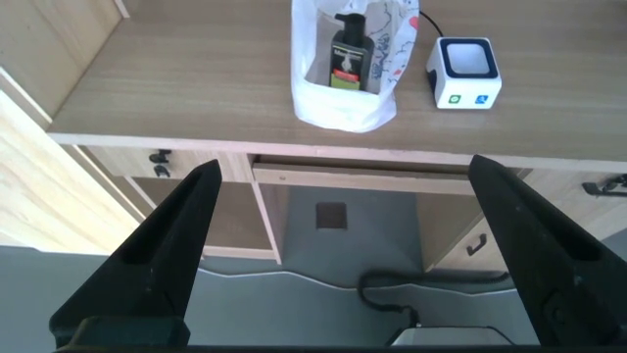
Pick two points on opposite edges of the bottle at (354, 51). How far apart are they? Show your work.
Actual size ~ 6.3 cm
Edge pixels: (332, 49), (371, 53)
Apparent size = sqrt((371 - 332)**2 + (53 - 49)**2) = 39 px
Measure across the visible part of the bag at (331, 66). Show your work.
Actual size ~ 17.3 cm
Edge pixels: (291, 66), (406, 66)
Apparent size = 406 - 291 = 115 px
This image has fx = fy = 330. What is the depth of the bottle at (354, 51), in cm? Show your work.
Distance from the camera = focal length * actual size / apparent size = 330 * 6.3 / 39 = 53.3 cm
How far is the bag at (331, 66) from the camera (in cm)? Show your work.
Distance from the camera = focal length * actual size / apparent size = 330 * 17.3 / 115 = 49.6 cm
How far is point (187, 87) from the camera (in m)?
0.587
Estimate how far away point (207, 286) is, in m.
1.114
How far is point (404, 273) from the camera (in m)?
1.138
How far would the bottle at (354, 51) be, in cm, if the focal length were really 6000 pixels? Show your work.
Distance from the camera = focal length * actual size / apparent size = 6000 * 6.3 / 39 = 969.2 cm
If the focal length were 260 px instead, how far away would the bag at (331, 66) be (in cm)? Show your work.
Distance from the camera = focal length * actual size / apparent size = 260 * 17.3 / 115 = 39.1 cm
